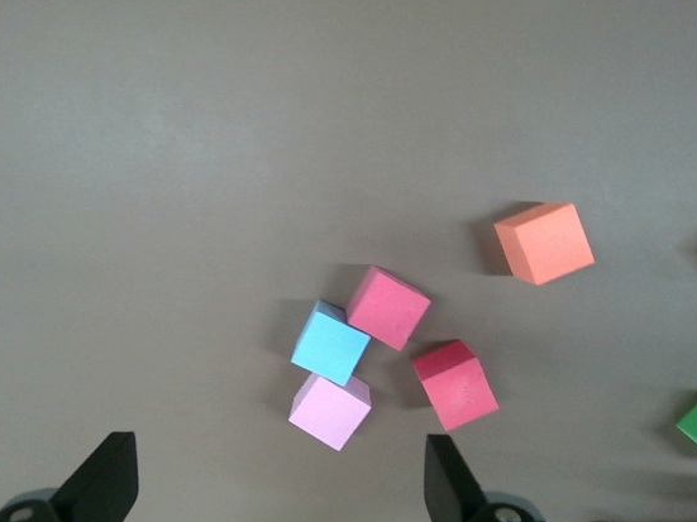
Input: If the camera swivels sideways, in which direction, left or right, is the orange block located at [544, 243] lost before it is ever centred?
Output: Left
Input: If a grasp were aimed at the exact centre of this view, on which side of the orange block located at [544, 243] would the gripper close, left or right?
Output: Left
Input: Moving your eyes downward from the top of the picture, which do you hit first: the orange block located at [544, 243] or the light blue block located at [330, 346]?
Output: The orange block
